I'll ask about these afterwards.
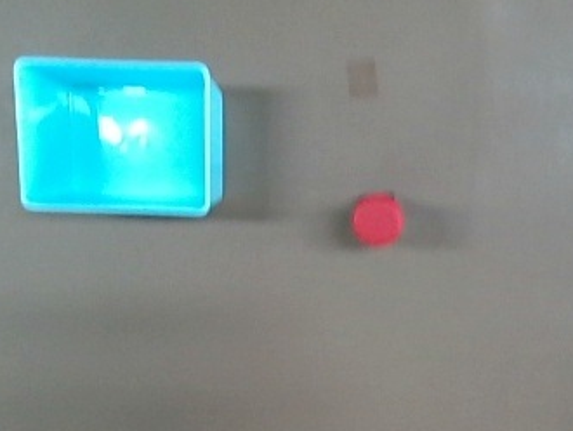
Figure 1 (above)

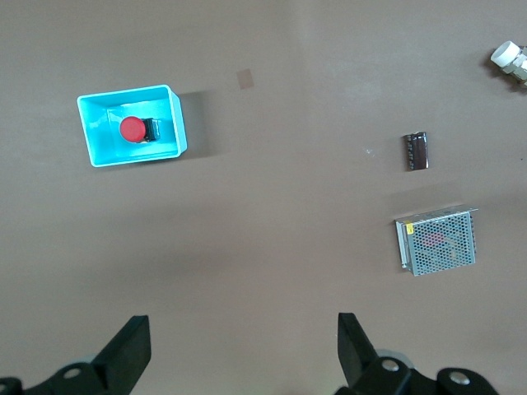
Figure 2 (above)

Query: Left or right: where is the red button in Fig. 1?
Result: right
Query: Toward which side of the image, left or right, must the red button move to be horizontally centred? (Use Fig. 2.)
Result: right
